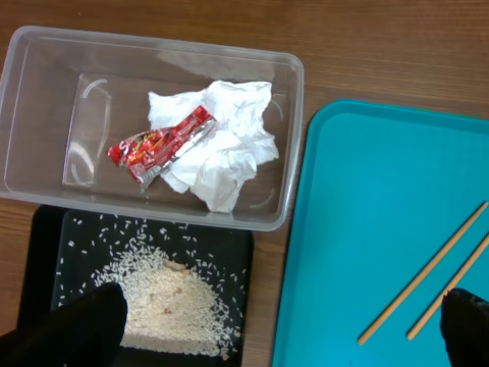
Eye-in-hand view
What's the fingertip-to-target distance if the target is the red wrapper located at (160, 146) (millimeters)?
352

How should I move, left or right, to get my gripper in line with the black tray located at (46, 266)?
left

What advance is still needed to bring the fingertips level with the black tray located at (46, 266) (millimeters)?
256

